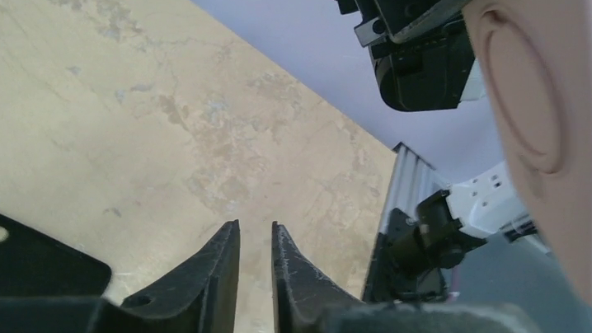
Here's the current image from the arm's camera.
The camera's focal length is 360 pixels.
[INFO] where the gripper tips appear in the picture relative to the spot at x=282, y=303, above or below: above
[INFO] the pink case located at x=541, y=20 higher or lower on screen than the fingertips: higher
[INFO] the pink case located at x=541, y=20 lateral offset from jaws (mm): 69 to the right
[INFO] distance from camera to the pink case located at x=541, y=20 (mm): 79
